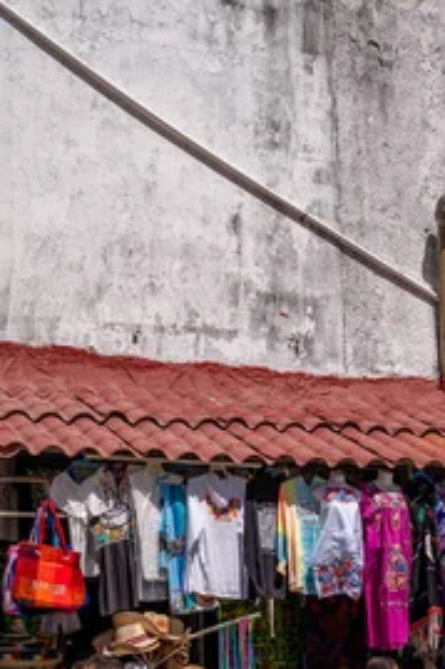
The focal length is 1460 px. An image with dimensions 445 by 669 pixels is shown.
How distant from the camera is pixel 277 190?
1287 centimetres

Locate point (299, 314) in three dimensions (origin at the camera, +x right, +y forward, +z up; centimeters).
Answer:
(67, 1273, 17)

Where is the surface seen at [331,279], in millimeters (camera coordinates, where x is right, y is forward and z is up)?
(967, 12906, 484)

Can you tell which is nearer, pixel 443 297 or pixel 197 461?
pixel 197 461

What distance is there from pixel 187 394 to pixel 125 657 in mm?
2600

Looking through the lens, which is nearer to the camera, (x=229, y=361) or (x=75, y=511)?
(x=75, y=511)

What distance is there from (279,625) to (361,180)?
402cm

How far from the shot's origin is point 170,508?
10.0 metres

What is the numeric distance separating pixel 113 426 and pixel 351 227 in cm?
396

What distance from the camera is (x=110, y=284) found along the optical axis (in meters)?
12.1

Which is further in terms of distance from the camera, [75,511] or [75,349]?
[75,349]

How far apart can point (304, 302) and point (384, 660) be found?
171 inches

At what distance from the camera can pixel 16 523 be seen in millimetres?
11133

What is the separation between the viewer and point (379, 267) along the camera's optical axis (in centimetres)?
1307

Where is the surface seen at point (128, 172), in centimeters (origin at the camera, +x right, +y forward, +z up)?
(-80, 1235, 137)

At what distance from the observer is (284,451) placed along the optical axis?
10167 mm

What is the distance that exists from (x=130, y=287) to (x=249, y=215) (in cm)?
132

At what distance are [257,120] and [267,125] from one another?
0.10 meters

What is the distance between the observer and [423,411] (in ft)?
38.9

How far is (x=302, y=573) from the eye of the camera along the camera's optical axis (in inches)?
404

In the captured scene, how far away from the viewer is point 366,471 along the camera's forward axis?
1093cm
